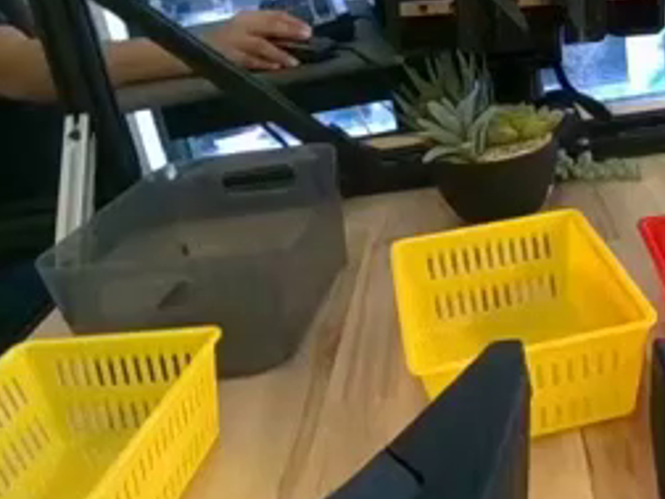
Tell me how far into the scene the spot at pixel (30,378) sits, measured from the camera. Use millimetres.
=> Around 485 mm.
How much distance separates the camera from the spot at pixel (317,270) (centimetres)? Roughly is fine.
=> Around 58 cm.
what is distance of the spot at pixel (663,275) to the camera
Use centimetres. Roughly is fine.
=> Around 43 cm.
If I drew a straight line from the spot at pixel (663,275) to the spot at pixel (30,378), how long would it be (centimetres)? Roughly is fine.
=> Around 34 cm.
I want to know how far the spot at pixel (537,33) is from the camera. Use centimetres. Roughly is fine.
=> Around 53 cm.
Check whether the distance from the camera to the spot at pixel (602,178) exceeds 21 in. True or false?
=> True.
